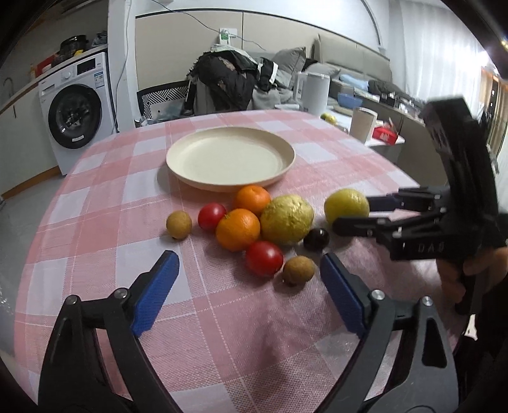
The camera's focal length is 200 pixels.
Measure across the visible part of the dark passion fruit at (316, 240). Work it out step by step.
Physical span: about 3.1 cm
Edge pixels: (308, 251), (325, 229)
Apparent span = sqrt((325 - 308)^2 + (251 - 229)^2) = 28 px
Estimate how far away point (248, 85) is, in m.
1.321
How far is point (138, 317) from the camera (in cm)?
5.9
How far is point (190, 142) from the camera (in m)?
0.395
